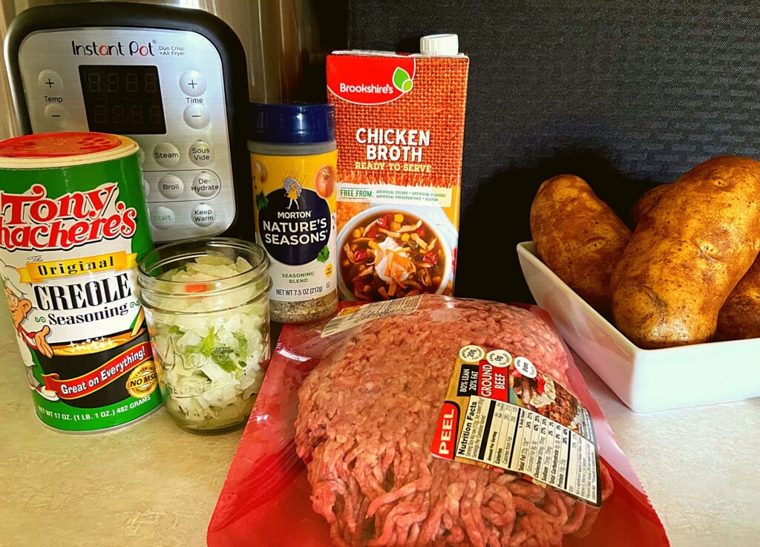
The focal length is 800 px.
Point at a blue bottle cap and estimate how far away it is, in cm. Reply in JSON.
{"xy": [292, 123], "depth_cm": 48.1}
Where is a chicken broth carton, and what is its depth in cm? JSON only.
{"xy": [398, 167], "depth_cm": 54.2}
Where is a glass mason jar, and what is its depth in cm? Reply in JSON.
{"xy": [208, 327], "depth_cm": 44.8}
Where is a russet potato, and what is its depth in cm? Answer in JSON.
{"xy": [577, 237], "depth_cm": 52.0}
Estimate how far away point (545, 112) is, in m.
0.557
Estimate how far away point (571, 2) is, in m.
0.531
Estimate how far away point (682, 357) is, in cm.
44.6
